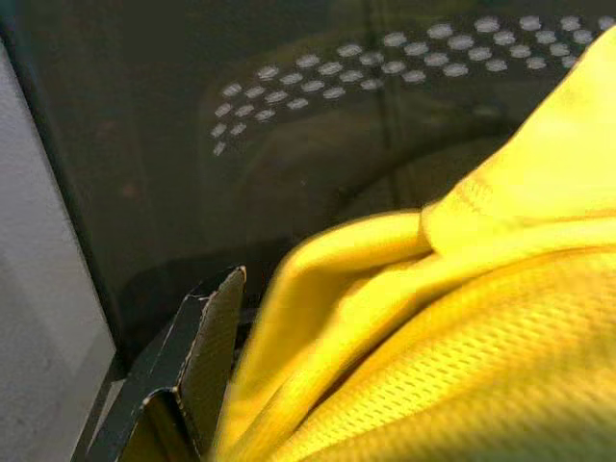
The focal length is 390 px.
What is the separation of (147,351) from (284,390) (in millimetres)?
32

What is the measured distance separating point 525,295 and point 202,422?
0.202ft

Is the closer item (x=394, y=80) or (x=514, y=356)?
(x=514, y=356)

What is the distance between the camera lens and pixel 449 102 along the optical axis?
243 millimetres

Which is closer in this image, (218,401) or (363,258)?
(218,401)

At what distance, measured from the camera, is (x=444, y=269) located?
0.257 feet

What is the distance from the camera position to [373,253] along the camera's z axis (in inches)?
3.95

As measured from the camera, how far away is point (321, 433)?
0.233 ft

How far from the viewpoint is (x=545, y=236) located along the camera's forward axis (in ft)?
0.24

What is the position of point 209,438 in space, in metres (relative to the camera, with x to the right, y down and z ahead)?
(-0.019, 0.039, 0.073)

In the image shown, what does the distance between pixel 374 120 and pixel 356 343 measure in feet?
0.61

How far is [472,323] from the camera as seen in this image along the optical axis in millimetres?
66

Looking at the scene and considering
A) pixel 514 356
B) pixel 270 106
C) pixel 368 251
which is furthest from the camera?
pixel 270 106

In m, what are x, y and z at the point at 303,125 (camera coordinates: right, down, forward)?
(-0.004, -0.064, 0.239)

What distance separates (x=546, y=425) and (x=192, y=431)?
0.06 meters

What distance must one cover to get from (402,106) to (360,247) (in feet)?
0.55

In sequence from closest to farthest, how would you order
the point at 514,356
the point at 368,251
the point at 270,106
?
the point at 514,356 < the point at 368,251 < the point at 270,106

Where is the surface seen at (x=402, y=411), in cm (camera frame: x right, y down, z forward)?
(1.5, 3.0, 6.5)

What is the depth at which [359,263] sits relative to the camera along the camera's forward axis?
102 millimetres

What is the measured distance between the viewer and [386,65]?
231mm

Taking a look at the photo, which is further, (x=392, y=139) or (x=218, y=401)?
(x=392, y=139)

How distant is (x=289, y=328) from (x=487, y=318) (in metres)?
0.06

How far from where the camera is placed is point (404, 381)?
0.07m
